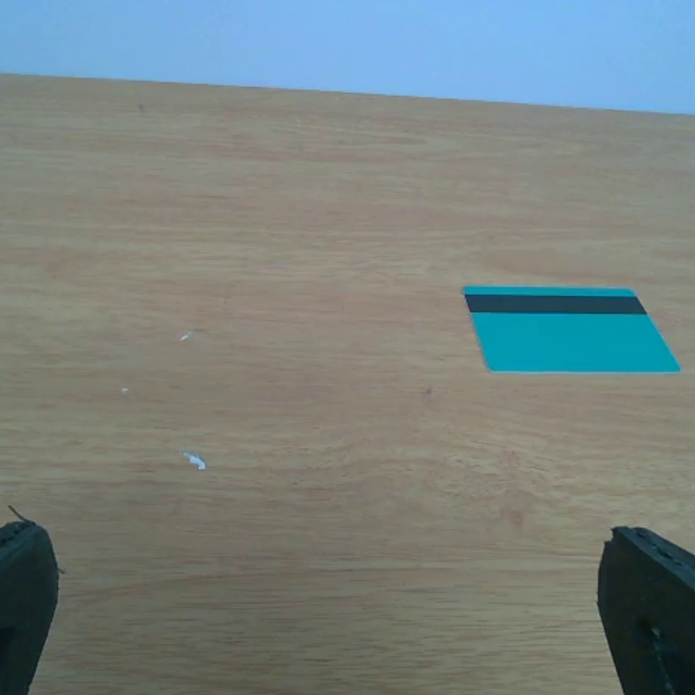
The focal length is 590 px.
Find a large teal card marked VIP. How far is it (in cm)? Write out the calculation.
Location: (535, 329)
Opposite edges: (475, 328), (656, 331)
Apparent size = √((656 − 475)² + (331 − 328)²) = 181 px
True size ≈ 8.5 cm
Distance = focal length × true size ÷ apparent size = 590 × 8.5 ÷ 181 = 27.7 cm
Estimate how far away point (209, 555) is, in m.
0.181
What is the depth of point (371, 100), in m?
0.410
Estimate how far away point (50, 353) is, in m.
0.232
